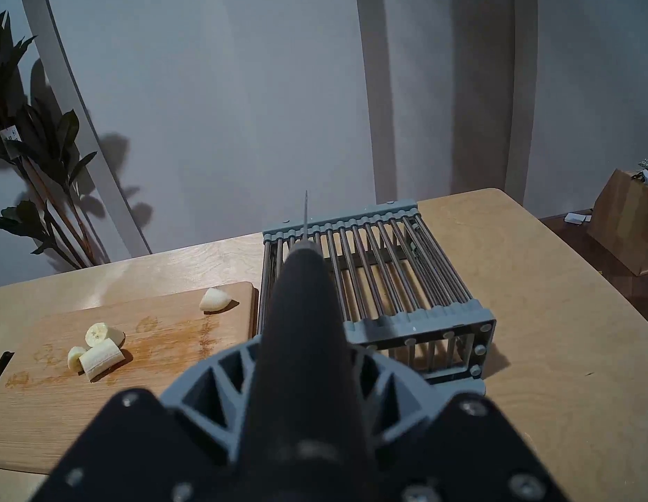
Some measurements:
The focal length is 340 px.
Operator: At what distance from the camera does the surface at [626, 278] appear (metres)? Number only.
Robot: 1.36
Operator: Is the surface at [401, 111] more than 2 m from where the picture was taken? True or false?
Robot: False.
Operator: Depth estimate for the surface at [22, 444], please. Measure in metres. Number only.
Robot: 0.30
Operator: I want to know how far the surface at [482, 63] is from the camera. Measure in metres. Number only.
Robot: 1.54
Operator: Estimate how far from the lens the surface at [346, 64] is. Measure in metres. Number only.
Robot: 1.32
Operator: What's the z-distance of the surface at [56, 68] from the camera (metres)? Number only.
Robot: 1.21
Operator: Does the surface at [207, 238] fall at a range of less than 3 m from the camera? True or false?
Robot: True.
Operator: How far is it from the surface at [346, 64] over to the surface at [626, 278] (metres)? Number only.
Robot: 1.53
